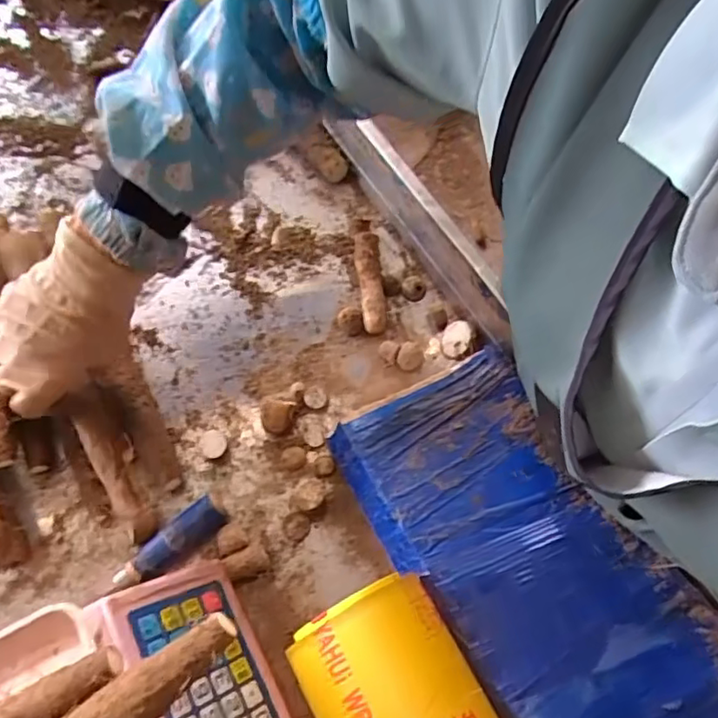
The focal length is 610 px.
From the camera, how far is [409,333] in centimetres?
58.8

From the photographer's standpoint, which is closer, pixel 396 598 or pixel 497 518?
pixel 396 598

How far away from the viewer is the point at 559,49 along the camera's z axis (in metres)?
0.220

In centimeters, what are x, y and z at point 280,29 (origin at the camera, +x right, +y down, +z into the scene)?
(-4.5, -19.0, 34.8)

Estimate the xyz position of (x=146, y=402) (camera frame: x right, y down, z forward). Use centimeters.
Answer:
(-18.5, 3.8, 53.3)

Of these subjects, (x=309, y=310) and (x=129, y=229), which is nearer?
(x=129, y=229)

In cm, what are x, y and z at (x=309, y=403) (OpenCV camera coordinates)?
(-4.5, 4.0, 54.6)

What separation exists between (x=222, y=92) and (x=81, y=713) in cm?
34.0

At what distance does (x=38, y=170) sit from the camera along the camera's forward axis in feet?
2.250

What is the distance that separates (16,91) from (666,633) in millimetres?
880

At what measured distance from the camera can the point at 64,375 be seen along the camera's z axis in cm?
45.5

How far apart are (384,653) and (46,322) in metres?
0.325

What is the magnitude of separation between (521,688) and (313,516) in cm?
19.8

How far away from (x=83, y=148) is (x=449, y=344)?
1.569 ft

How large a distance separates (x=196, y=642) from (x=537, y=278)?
0.828 feet

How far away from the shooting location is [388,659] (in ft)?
1.242

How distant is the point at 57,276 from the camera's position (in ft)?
1.408

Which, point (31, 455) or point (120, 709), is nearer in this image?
point (120, 709)

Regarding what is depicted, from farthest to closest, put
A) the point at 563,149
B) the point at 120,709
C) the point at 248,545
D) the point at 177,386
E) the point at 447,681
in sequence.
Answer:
the point at 177,386 → the point at 248,545 → the point at 447,681 → the point at 120,709 → the point at 563,149

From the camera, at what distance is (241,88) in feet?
1.161

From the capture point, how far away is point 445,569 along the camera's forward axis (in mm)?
442

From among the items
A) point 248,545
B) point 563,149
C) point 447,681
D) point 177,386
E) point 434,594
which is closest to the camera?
point 563,149

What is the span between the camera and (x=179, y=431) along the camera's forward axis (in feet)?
1.774
